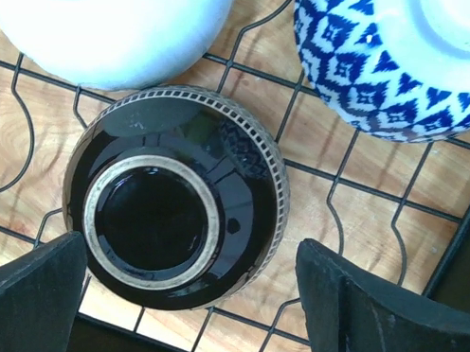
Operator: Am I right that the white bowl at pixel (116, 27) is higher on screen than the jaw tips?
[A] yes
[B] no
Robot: A
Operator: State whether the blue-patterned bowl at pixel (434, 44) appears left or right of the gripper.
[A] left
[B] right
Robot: B
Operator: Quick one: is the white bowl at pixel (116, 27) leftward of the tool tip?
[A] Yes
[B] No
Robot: A
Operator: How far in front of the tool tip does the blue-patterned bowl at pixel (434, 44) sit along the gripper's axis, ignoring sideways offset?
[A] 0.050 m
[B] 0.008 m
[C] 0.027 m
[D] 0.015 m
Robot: A
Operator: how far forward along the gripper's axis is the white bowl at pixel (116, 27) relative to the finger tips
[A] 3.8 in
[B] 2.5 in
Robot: B
